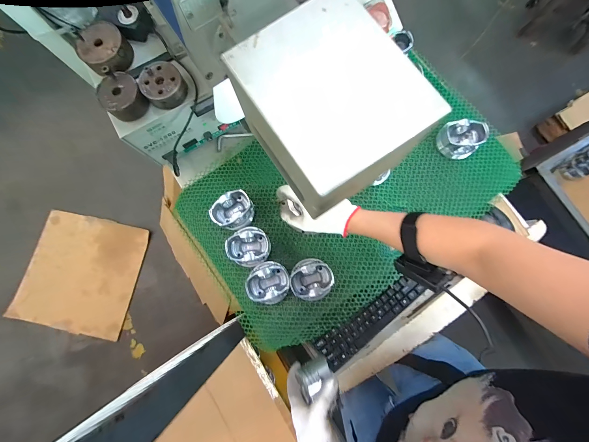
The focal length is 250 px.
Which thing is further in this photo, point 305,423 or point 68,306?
point 68,306

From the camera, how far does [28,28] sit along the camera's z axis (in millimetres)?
454

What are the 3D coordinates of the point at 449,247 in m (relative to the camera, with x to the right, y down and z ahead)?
(0.195, 0.033, 0.321)

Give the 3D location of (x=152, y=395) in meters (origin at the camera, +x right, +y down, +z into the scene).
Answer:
(-0.154, 0.190, 0.278)

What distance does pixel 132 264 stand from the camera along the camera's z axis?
4.385 ft

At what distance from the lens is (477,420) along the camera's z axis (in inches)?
8.00

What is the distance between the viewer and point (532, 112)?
1362 millimetres

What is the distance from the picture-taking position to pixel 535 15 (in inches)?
52.01

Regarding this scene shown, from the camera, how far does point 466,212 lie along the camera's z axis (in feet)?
1.796

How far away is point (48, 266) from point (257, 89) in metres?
1.772

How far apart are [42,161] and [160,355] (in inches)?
57.27

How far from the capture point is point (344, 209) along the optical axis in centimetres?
46.1

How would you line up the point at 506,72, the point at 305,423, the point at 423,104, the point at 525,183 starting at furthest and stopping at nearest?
1. the point at 506,72
2. the point at 525,183
3. the point at 305,423
4. the point at 423,104

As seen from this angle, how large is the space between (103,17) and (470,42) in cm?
176.3

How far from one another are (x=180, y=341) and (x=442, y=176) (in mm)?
1350

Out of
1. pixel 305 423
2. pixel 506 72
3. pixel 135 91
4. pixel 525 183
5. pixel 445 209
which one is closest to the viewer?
pixel 305 423

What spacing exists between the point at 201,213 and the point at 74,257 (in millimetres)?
1269

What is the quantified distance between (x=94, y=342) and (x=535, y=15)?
2781 mm

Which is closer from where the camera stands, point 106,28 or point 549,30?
point 106,28

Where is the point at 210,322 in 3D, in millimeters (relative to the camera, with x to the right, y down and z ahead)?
(-439, 529, 1329)

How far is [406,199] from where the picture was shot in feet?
1.801

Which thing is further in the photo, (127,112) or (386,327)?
(386,327)

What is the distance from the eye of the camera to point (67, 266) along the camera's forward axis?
4.425 ft
